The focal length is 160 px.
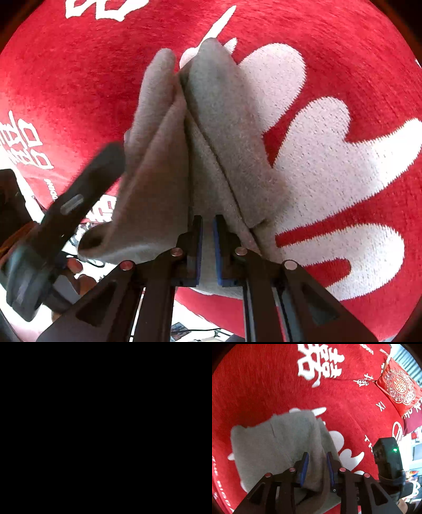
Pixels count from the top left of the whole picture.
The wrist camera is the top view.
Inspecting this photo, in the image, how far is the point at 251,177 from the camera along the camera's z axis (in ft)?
0.351

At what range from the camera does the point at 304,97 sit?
0.074 metres

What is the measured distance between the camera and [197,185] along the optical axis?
0.132 meters

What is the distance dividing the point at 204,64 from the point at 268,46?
5.9cm

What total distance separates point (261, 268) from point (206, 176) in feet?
0.256

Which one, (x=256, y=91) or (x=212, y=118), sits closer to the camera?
(x=256, y=91)

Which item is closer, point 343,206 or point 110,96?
point 343,206

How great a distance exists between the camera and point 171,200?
0.123m

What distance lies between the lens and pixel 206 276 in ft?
0.416

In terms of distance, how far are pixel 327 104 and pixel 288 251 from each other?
96 millimetres

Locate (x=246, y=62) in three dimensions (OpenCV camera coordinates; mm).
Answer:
(31, -92, 100)

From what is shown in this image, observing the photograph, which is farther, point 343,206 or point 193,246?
point 193,246

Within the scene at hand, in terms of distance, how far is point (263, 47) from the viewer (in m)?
0.085

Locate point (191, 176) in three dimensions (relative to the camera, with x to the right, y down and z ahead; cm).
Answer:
(-1.3, -0.2, 13.4)

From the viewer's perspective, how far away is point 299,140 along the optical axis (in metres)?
0.082

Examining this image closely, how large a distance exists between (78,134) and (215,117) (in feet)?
0.976

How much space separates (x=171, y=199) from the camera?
12.3cm

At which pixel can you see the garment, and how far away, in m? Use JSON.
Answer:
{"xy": [211, 126], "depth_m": 0.123}
